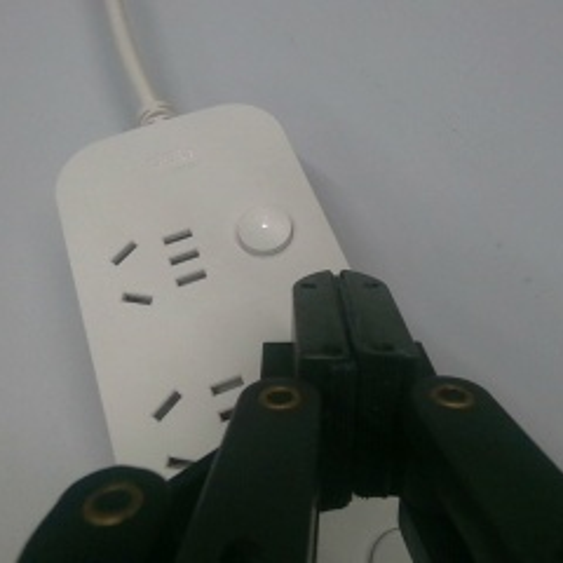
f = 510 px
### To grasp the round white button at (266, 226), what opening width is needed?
1.4 centimeters.

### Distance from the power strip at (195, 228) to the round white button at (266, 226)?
1.9 centimeters.

